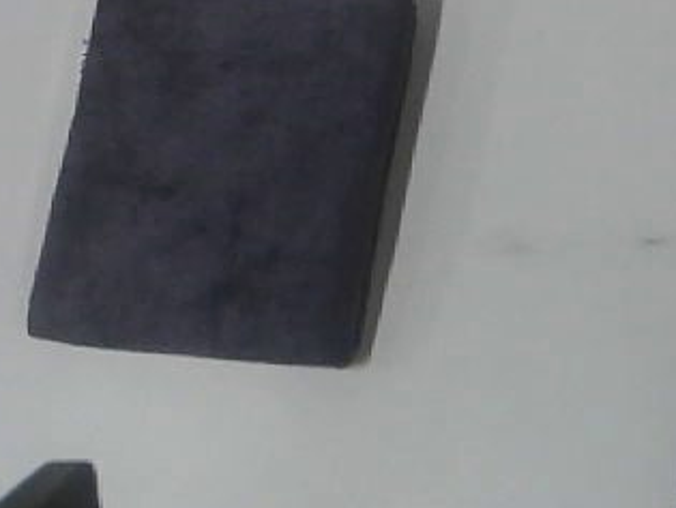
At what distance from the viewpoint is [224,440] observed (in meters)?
0.44

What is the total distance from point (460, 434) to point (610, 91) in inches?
5.86

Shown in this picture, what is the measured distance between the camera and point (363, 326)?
0.43 metres

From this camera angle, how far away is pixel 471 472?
402 millimetres

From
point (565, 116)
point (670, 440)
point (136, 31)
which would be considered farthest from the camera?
point (136, 31)

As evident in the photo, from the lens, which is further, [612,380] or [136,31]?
[136,31]

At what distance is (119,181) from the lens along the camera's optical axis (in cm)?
46.5

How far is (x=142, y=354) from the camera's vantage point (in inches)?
18.09

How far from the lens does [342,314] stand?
421 millimetres

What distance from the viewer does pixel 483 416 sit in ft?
1.33

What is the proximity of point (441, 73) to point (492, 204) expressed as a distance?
2.51 inches

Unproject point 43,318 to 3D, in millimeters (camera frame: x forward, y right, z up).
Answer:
(467, -126, -28)

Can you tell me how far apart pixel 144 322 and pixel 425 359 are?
12.0cm

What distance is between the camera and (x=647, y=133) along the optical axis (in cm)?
41.7

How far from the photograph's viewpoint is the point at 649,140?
1.363 feet

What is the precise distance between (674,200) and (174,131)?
8.23 inches

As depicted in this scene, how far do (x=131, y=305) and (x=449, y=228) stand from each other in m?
0.14

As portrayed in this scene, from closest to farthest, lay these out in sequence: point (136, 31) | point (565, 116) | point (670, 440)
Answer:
point (670, 440) < point (565, 116) < point (136, 31)

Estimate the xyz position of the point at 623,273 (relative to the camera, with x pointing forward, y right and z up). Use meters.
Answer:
(0.404, 0.108, -0.007)

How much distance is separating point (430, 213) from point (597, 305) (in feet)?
0.26

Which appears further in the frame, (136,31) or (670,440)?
(136,31)

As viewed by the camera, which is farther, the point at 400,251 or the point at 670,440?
the point at 400,251

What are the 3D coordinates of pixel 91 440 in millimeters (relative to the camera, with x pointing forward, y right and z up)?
(455, -103, -78)
